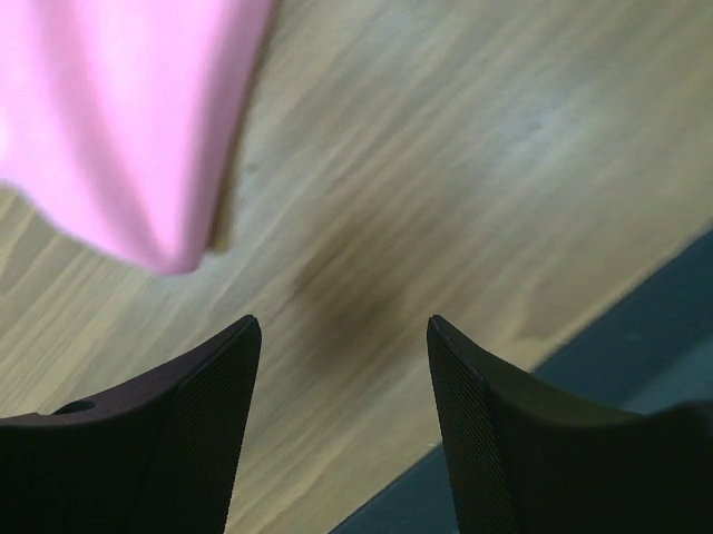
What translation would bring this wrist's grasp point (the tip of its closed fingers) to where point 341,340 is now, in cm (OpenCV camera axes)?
(-0.2, 1.2, 3.2)

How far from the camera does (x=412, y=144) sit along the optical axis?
0.16 m

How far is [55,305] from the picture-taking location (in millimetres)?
180

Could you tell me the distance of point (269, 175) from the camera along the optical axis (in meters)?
0.16

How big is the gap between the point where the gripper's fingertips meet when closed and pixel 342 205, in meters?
0.04

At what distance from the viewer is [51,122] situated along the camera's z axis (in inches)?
6.25

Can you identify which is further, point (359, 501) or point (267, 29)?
point (359, 501)

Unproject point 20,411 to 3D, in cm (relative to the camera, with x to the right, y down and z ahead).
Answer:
(-15.3, 6.2, 19.4)

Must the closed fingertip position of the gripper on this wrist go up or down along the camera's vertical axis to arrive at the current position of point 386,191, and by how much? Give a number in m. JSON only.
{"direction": "up", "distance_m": 0.047}

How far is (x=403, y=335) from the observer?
180 millimetres

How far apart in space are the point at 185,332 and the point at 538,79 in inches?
6.61

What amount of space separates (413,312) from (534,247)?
5.3 cm

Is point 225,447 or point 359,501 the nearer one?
point 225,447

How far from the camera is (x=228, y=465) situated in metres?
0.12

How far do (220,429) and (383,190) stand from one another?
0.10 m

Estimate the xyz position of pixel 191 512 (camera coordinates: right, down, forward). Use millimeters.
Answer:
(-36, 51, 91)

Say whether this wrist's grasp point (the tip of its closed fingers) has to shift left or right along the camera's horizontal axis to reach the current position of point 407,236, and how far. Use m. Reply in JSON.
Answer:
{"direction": "right", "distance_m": 0.024}

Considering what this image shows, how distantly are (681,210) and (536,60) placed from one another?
8.0 centimetres

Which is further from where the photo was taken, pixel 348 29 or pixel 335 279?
pixel 335 279

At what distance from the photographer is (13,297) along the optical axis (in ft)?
0.59

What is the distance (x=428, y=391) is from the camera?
0.613 ft

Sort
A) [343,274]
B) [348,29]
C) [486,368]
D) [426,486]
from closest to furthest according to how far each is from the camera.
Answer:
[486,368] → [348,29] → [343,274] → [426,486]

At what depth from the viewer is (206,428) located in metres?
0.10

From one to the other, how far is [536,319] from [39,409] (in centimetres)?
22.1

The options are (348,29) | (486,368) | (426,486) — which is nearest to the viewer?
(486,368)

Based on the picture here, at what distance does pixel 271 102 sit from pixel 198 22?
0.03 m

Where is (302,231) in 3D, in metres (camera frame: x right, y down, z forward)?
(-0.022, -0.016, 0.170)
